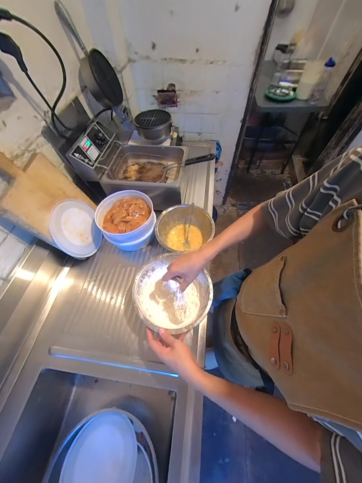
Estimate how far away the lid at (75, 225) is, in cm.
62.8
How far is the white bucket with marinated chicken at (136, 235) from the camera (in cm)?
68.8
